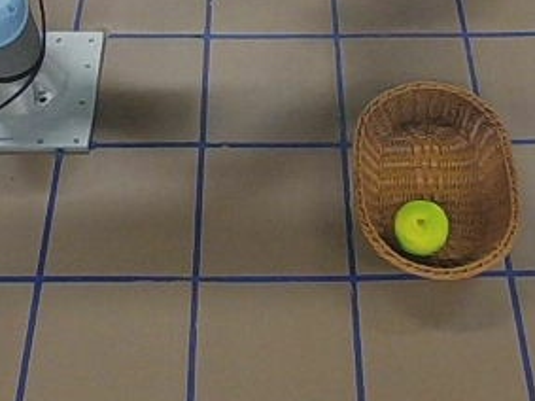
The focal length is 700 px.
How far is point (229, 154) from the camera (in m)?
1.176
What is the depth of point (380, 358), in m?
1.002
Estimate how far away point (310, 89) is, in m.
1.237
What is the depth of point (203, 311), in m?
1.035
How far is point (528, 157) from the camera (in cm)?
115.9
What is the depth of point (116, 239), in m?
1.096
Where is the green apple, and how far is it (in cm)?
(422, 227), 100.8 cm
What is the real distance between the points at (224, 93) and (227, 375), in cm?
49.4
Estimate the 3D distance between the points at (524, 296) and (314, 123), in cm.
43.6
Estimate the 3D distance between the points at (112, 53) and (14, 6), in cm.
26.4
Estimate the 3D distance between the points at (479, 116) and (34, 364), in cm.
78.5
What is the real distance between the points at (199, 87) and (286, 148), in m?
0.199
